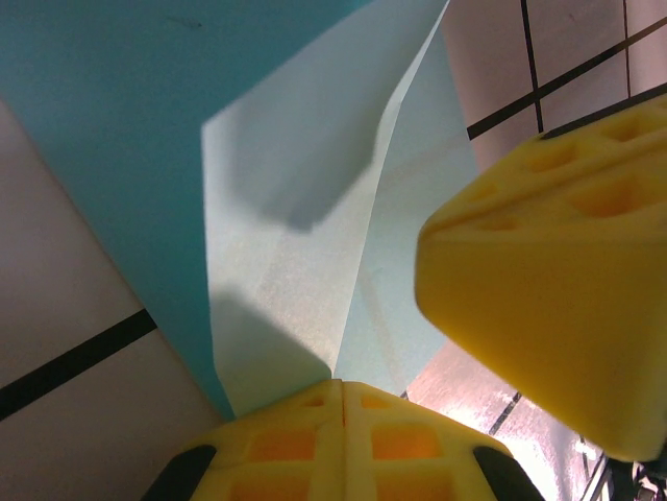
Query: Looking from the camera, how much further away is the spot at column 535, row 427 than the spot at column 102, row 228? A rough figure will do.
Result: 10 centimetres
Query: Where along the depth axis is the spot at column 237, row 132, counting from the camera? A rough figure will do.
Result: 8 centimetres
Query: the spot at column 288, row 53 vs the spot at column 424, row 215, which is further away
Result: the spot at column 424, row 215
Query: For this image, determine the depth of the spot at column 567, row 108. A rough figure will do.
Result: 16 centimetres
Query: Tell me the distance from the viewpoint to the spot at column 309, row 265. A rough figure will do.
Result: 9 centimetres
